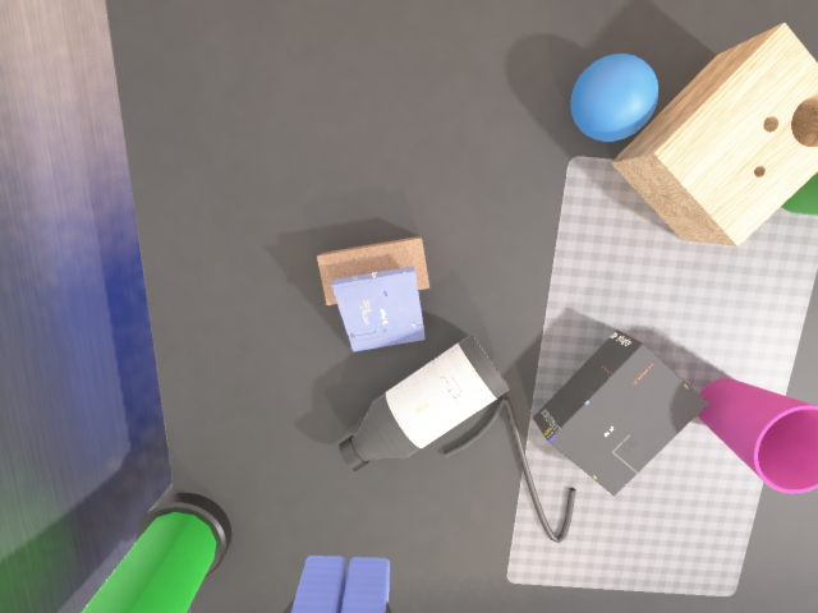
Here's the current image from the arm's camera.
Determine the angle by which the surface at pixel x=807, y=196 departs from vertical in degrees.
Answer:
2
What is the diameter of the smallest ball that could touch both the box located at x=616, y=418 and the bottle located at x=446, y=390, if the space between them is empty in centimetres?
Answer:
5
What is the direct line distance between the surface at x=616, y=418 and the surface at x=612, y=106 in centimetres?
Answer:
26
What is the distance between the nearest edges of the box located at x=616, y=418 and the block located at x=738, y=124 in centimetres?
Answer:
10
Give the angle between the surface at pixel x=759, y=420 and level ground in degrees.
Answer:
84
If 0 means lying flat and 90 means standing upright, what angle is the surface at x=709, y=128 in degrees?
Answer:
0
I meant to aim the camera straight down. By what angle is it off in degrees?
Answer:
11
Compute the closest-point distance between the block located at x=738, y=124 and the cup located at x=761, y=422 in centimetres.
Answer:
14
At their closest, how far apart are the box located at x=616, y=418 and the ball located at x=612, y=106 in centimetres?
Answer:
17
